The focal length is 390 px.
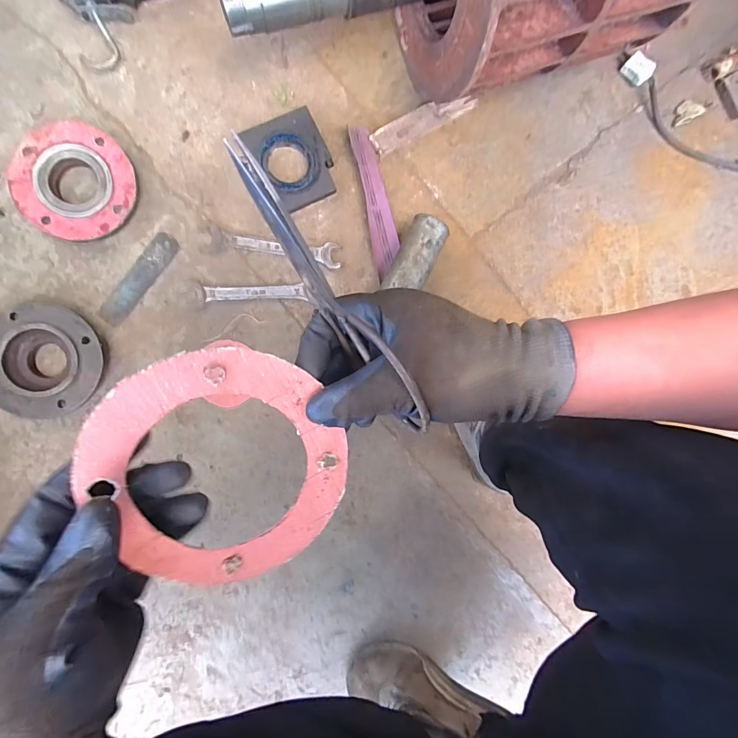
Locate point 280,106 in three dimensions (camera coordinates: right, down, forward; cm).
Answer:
(-13.5, -40.0, 59.6)

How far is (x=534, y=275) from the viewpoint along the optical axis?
0.66m

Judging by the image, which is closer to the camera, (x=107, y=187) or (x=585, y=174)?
(x=107, y=187)

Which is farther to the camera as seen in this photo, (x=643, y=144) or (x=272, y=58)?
(x=643, y=144)

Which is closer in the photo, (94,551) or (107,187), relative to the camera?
(94,551)

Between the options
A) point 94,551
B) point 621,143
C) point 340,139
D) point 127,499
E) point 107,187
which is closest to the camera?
point 94,551

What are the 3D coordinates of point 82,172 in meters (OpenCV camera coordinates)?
(-0.413, -0.283, 0.565)

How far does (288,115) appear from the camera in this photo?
22.91 inches

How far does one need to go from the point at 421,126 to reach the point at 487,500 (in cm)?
61.1

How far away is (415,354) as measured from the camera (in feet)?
0.73

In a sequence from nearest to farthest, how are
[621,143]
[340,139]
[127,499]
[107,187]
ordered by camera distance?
[127,499] < [107,187] < [340,139] < [621,143]

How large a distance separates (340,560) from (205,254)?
51.9 centimetres

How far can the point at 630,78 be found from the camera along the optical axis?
2.188ft

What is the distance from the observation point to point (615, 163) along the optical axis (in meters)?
0.67

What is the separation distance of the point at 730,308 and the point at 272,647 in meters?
0.70

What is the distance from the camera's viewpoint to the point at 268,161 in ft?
1.96

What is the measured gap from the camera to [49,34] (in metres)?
0.55

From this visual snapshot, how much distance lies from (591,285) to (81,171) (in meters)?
0.82

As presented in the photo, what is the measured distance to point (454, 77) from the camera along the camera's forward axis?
512mm

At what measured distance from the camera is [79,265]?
0.56 m

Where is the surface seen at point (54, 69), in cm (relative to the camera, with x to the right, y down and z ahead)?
(-44.8, -42.6, 55.7)

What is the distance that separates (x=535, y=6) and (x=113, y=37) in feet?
1.89

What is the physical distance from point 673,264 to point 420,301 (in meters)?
0.70
